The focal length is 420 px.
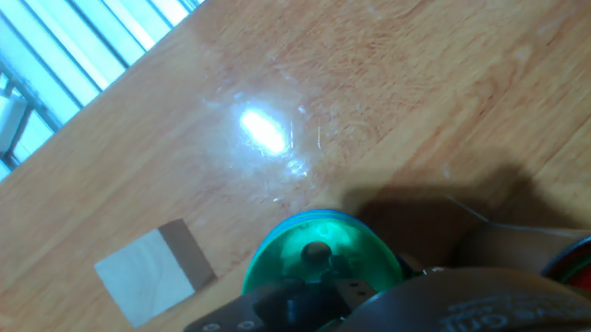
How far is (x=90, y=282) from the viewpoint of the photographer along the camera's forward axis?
1.038ft

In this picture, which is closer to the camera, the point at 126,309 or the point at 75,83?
the point at 126,309

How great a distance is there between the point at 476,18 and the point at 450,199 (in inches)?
5.44

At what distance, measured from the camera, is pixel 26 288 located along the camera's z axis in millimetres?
316

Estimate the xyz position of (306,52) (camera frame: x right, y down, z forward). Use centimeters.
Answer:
(0.4, -8.8, 31.7)

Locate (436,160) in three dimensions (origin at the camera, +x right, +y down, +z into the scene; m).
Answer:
(0.102, -0.005, 0.317)

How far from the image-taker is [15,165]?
0.319 metres

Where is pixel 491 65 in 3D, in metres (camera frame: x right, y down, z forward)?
(0.144, -0.077, 0.317)

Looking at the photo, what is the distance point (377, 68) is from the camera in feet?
1.040

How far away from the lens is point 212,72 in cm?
31.7

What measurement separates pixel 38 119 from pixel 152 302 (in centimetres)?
17.0

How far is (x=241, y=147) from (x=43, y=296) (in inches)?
7.36

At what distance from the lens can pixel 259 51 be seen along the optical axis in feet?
1.041

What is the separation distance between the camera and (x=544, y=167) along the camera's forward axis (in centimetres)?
31.7

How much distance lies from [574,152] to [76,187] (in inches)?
14.87

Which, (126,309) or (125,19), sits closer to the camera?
(126,309)

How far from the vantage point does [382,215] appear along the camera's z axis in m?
0.317

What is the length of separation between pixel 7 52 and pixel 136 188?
14.4cm

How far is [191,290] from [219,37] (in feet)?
0.606

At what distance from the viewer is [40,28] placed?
319mm
